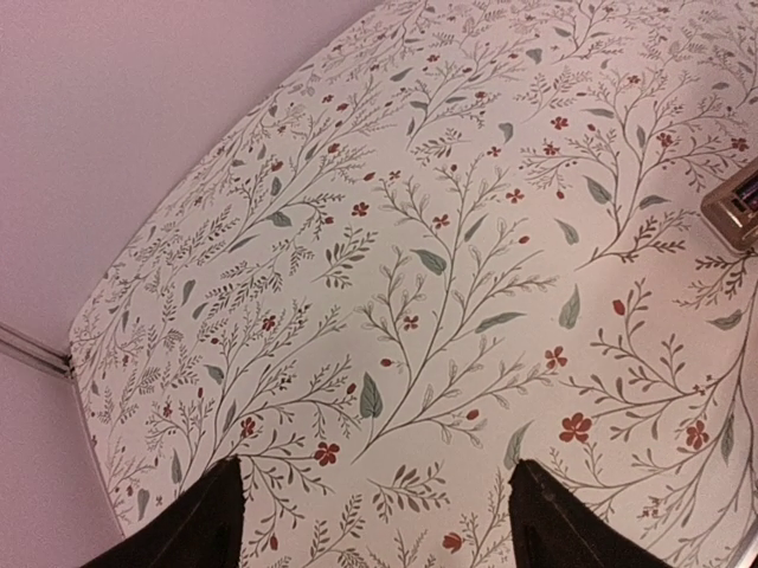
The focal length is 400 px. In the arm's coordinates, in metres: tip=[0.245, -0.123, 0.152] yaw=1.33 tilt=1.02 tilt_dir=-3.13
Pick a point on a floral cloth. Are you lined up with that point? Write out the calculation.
Floral cloth: pixel (441, 269)
Spot straight below the gripper: (471, 485)
Offset right in the picture ~ -0.010 m
Offset up in the picture ~ 0.152 m
Picture right, in the arm's axes = (cos(yaw), sin(yaw)) = (cos(1.33), sin(1.33)) = (0.238, 0.971)
Picture up, in the arm's axes = (-sin(yaw), cos(yaw)) = (-0.971, 0.238)
Move = offset right * picture right + offset up * picture up = -0.010 * (0.238, 0.971) + 0.152 * (-0.971, 0.238) = (-0.150, 0.026) m
New position = tip + move = (0.245, -0.123) + (-0.150, 0.026) = (0.095, -0.097) m
Distance to move = sqrt((-0.150)**2 + 0.026**2) = 0.152 m
Lined up (within 0.02 m)? 0.152 >= 0.02, so no
